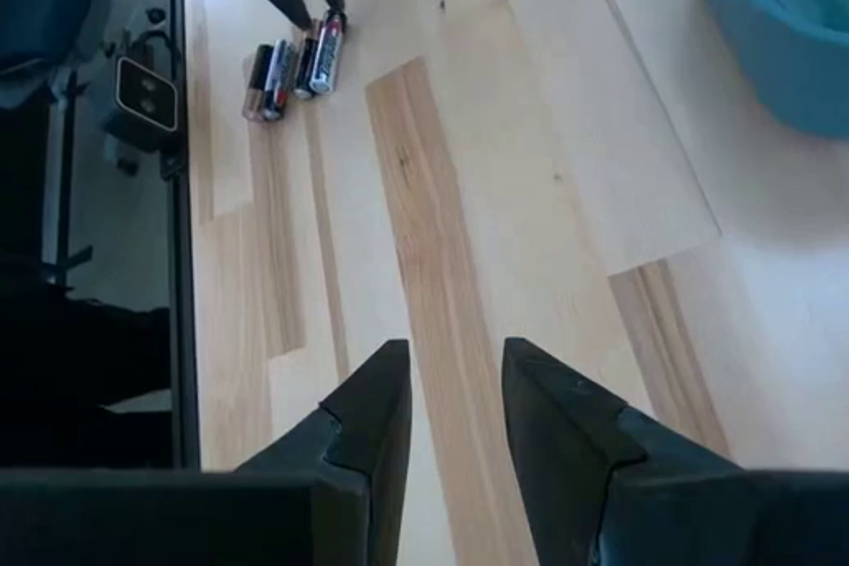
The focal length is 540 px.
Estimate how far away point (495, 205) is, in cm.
24.8
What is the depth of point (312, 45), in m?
0.323
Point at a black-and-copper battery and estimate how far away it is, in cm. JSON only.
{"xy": [279, 78], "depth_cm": 32.9}
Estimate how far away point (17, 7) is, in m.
1.429
